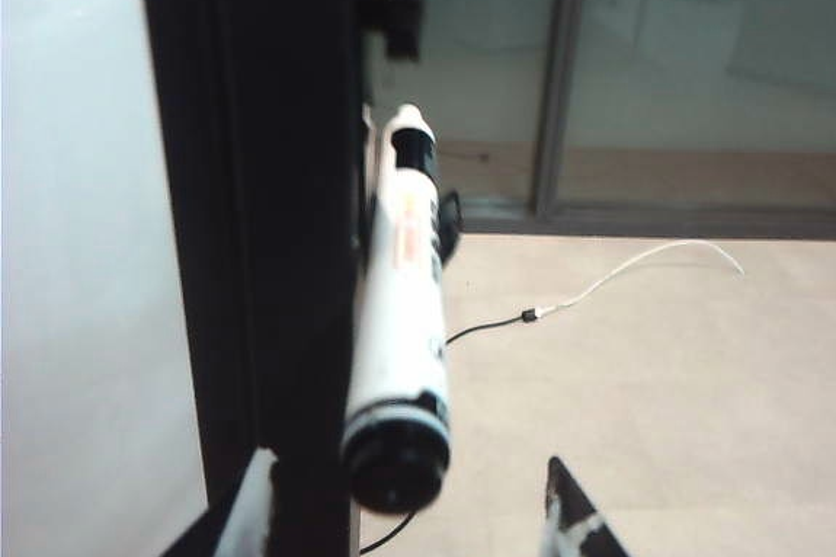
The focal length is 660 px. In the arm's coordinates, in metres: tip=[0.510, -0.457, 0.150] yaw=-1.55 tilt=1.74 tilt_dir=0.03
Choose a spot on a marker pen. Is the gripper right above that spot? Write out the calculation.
Marker pen: at (397, 313)
Spot straight below the gripper: (411, 466)
Error right in the image ≈ -0.006 m
Error up in the image ≈ 0.019 m
Image right, in the arm's axes = (cos(yaw), sin(yaw)) = (cos(-1.55), sin(-1.55)) = (0.021, -1.000)
Image up, in the arm's axes = (-sin(yaw), cos(yaw)) = (1.000, 0.021)
Move = error right × image right + error up × image up = -0.006 × (0.021, -1.000) + 0.019 × (1.000, 0.021) = (0.019, 0.006) m
Goal = tip + move = (0.510, -0.457) + (0.019, 0.006) = (0.529, -0.451) m
Distance to move = √(0.019² + 0.006²) = 0.01992 m
Lined up (within 0.02 m)? 0.01992 < 0.02, so yes
